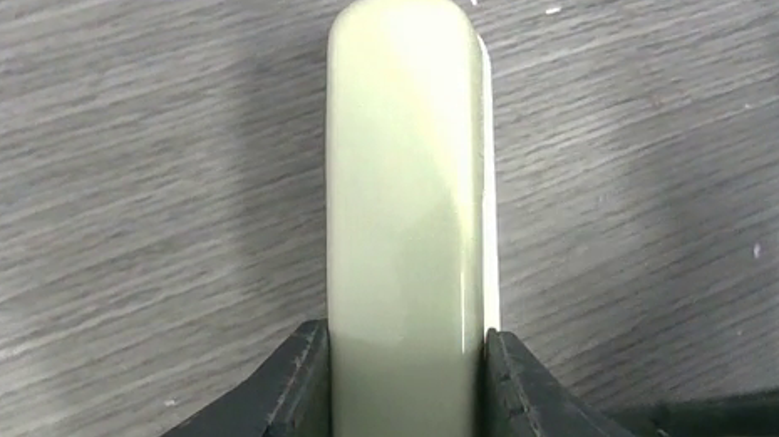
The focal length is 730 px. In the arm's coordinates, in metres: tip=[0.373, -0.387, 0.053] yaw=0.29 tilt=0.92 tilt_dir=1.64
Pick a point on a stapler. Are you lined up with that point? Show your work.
Stapler: at (407, 257)
Spot straight below the gripper: (401, 346)
Offset right in the image ≈ -0.003 m
Offset up in the image ≈ 0.019 m
Image right, in the arm's axes = (cos(yaw), sin(yaw)) = (cos(0.29), sin(0.29)) = (0.958, 0.286)
Image up, in the arm's axes = (-sin(yaw), cos(yaw)) = (-0.286, 0.958)
Move = offset right × image right + offset up × image up = -0.003 × (0.958, 0.286) + 0.019 × (-0.286, 0.958) = (-0.008, 0.017) m
Target = tip + move = (0.373, -0.387) + (-0.008, 0.017) = (0.365, -0.370) m
Distance to move = √((-0.008)² + 0.017²) = 0.019 m
Lined up (within 0.02 m)? 0.019 < 0.02, so yes
